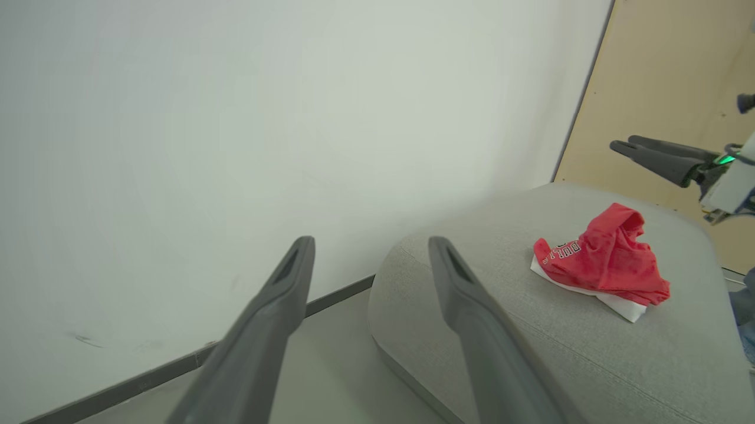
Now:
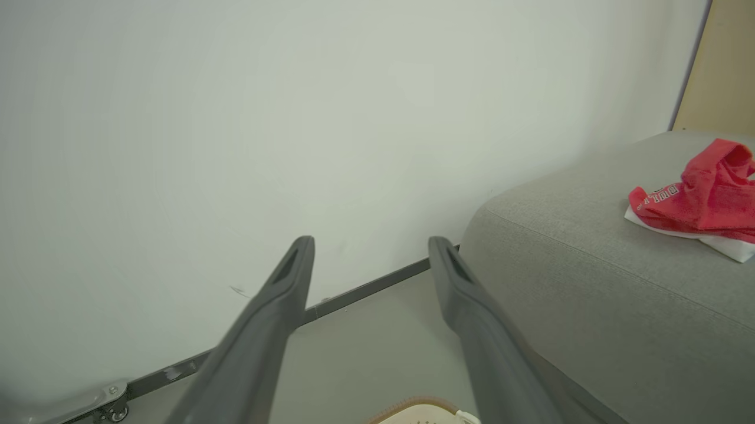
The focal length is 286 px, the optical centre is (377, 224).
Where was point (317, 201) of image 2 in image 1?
[203, 224]
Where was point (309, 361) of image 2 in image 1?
out of view
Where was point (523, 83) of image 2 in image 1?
[441, 122]
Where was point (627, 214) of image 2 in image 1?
[533, 266]
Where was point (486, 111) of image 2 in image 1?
[406, 144]
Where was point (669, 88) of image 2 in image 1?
[554, 145]
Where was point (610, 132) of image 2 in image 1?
[508, 177]
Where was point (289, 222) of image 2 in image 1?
[160, 248]
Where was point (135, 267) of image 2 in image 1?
out of view
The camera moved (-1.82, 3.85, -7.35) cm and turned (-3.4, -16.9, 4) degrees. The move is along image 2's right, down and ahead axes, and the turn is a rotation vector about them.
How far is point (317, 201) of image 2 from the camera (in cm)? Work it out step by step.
Same point in image 1: (203, 224)
Lens distortion: small
Without the rotation = (203, 224) rotated by (3.4, 16.9, -4) degrees = (303, 216)
Disparity in y = 216 - 201 = 15 px
Pixels from centre = 216 - 224 = -8 px
Depth = (focal length × move down - pixels from centre × move ahead) / disparity = (286 × 3.85 - (-8) × (-7.35)) / 15 = (1101.1 - 58.8) / 15 = 1042.3 / 15 = 69.5 cm
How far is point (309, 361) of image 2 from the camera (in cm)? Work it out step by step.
Same point in image 1: out of view, so can't triangulate
Estimated depth ≈ 70.4 cm
